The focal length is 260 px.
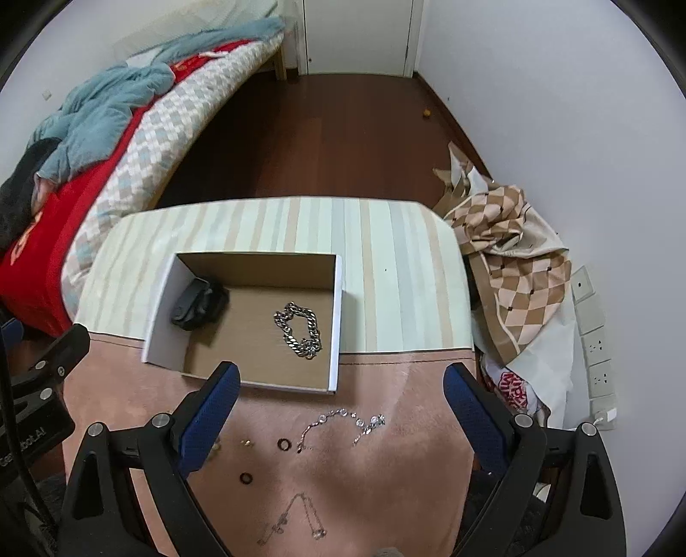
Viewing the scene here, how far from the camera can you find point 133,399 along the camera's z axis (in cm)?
23.2

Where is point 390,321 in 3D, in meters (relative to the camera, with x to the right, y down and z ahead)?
(0.053, 0.033, 0.283)

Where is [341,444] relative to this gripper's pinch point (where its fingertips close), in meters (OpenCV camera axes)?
(-0.001, 0.114, 0.099)

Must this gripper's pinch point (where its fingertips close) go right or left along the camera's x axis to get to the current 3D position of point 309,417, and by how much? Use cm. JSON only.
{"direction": "left", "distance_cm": 3.3}

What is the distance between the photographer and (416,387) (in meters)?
0.252

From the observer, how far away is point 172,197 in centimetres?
96.7

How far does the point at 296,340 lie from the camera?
0.891ft

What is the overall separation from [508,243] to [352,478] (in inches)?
24.81

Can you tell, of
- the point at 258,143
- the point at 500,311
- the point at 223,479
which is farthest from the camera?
the point at 258,143

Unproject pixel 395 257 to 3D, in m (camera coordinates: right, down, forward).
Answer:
(0.065, -0.041, 0.315)

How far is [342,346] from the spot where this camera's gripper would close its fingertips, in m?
0.143

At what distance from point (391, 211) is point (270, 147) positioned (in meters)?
1.045

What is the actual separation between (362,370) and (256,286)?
0.153 metres

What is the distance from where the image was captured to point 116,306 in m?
0.283

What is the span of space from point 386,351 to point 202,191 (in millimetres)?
1079

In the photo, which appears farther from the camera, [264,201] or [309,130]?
[309,130]

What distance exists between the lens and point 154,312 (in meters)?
0.208

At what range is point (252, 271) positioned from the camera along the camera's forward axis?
26.6 centimetres

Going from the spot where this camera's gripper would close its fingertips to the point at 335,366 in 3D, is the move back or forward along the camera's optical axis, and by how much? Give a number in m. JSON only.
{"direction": "forward", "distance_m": 0.064}

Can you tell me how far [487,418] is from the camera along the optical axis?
2.68 inches

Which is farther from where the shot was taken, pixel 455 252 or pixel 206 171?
pixel 206 171

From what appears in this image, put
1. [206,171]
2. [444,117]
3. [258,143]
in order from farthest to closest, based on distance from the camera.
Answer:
[444,117] > [258,143] > [206,171]

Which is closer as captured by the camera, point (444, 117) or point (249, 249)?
point (249, 249)

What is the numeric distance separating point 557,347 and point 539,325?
11.5 cm

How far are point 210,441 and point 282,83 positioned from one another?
221.6 centimetres

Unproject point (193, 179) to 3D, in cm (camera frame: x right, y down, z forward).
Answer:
(-68.8, -51.9, 101.3)

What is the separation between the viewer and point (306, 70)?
5.153 ft
